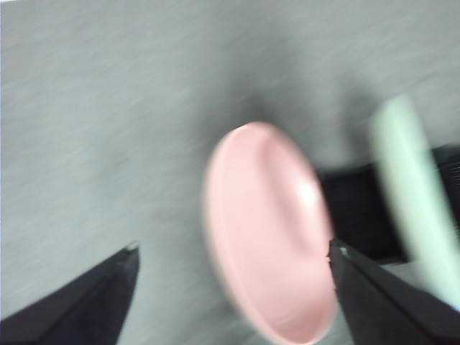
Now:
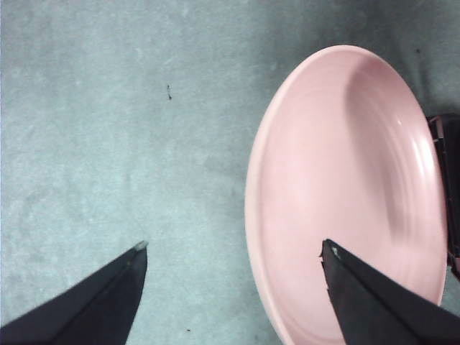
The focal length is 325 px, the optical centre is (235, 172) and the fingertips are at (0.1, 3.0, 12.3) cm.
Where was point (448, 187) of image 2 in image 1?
[332, 213]
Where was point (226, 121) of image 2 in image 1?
[172, 179]
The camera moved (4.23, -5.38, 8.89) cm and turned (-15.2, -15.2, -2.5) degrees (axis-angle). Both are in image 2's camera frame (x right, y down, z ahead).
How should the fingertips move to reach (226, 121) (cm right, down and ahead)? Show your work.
Same point in image 1: (172, 179)
Lens distortion: small
With the camera's turn undone = (172, 179) rotated by (15.2, 15.2, 2.5) degrees = (261, 90)
Parallax in x = 261 - 226 = 35 px
Pixels from centre = 261 - 235 = 26 px
Depth = (focal length * move right - pixels from centre * move ahead) / parallax = (325 * 4.23 - 26 * 8.89) / 35 = (1374.75 - 231.14) / 35 = 1143.61 / 35 = 32.7 cm
Right of the camera = (x - centre x) * depth / focal length = (226 - 235) * 32.7 / 325 = -0.9 cm
Down from the camera = (y - centre y) * depth / focal length = (121 - 172) * 32.7 / 325 = -5.1 cm
From the fingertips = (right, down, depth) - fingertips = (-0.9, -5.1, 32.7) - (0.1, 3.0, 12.3) = (-1.0, -8.1, 20.4) cm
Is that point where the fingertips would close? no
